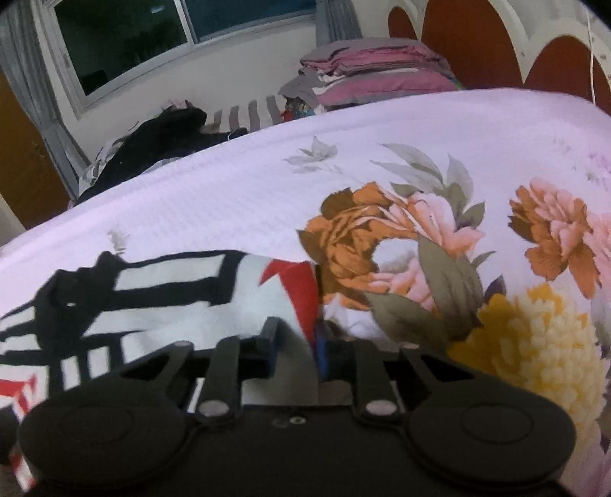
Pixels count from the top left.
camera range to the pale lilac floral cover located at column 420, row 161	23 cm
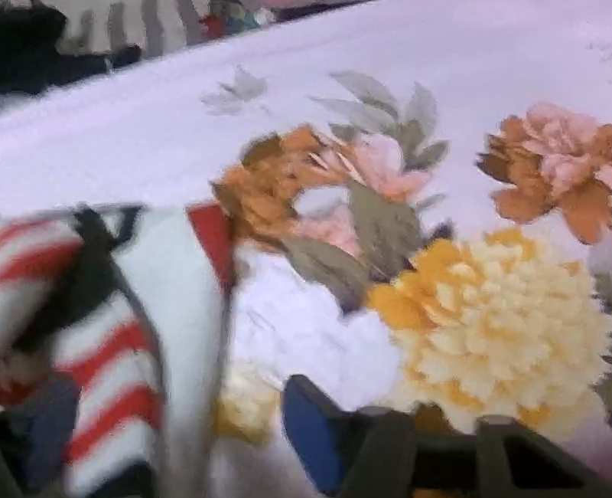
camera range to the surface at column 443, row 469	8 cm
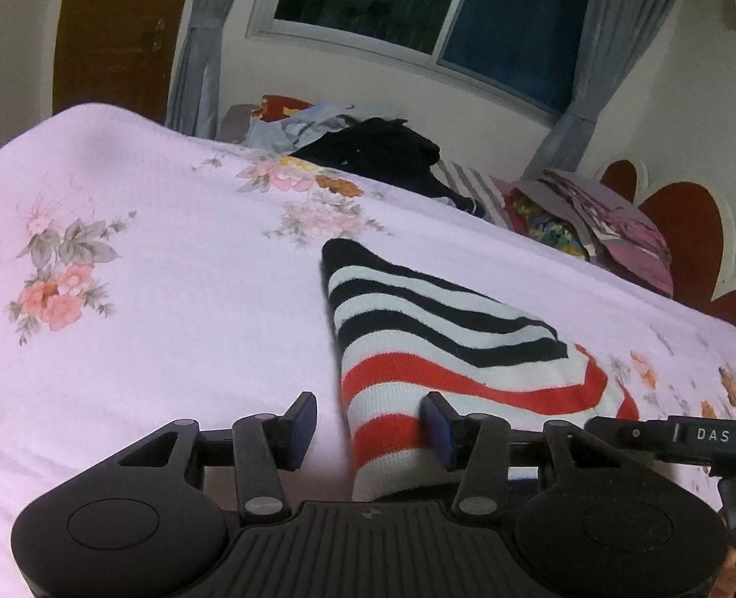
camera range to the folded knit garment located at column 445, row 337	22 cm
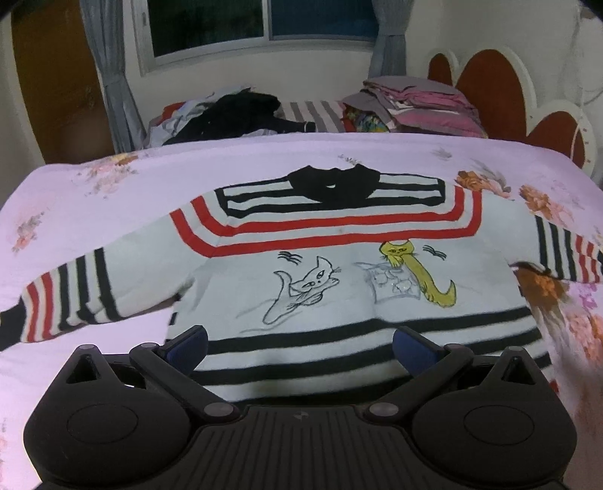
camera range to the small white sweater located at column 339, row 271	33 cm
